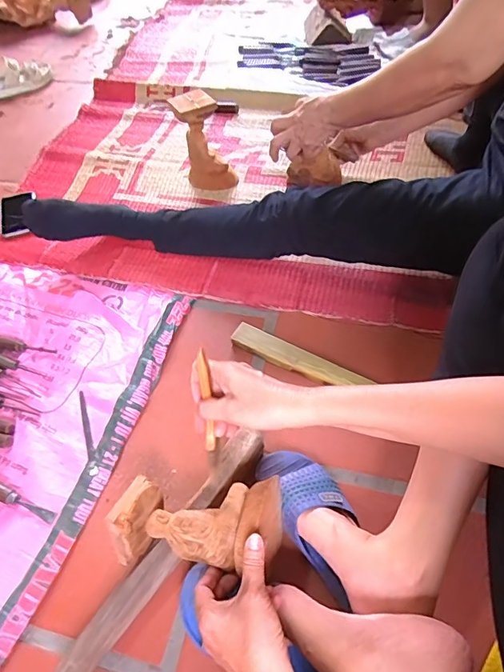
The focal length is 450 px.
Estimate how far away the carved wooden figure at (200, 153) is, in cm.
96.4
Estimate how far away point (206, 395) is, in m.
0.47
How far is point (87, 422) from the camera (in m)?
0.67
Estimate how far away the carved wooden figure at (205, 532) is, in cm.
49.5
